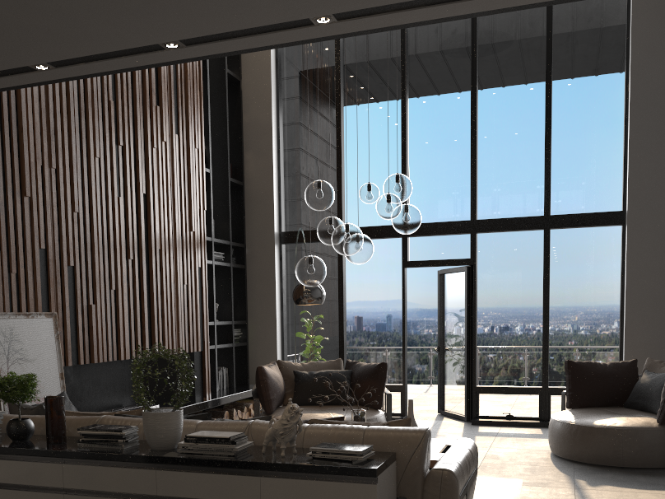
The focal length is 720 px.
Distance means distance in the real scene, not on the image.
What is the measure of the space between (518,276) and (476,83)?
7.78ft

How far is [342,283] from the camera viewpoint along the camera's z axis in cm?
957

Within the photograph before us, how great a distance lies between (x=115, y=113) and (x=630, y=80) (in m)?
5.59

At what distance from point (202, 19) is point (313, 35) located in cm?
51

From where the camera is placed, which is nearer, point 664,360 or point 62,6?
point 62,6

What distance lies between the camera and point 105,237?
6.55 meters

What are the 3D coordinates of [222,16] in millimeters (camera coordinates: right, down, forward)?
(-465, -958, 3227)

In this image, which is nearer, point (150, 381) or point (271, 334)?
point (150, 381)

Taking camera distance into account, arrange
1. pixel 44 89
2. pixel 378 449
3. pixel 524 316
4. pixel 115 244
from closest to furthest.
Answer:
pixel 378 449
pixel 44 89
pixel 115 244
pixel 524 316

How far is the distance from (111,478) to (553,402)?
21.3 ft

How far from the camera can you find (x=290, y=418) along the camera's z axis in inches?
136

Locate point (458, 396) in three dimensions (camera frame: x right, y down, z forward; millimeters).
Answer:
(1660, 1911, 9335)

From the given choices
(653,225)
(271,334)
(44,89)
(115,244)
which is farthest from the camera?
(271,334)

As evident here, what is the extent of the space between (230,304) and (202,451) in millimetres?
5874

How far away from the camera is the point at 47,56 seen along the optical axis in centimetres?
360

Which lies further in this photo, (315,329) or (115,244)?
(315,329)

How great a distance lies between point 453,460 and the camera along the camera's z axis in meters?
3.70

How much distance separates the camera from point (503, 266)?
9078 mm

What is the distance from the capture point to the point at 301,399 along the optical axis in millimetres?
7627

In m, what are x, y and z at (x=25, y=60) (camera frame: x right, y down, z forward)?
(-1.49, -0.90, 3.64)

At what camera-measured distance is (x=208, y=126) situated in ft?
29.7

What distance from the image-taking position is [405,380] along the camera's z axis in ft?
30.2

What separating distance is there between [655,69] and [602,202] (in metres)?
1.47
